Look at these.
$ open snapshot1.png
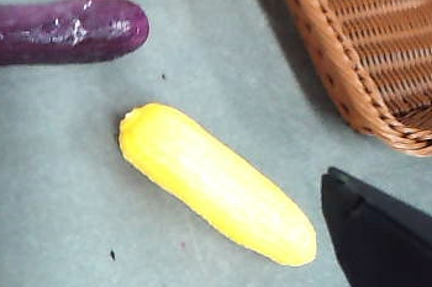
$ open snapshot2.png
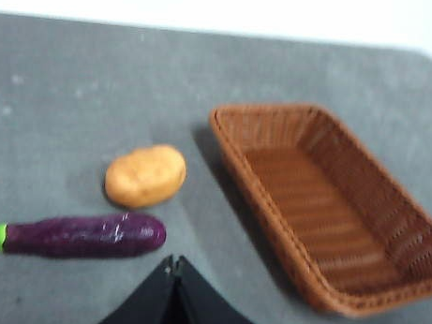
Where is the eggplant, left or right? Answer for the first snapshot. Left.
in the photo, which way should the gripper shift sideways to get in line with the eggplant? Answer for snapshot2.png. Left.
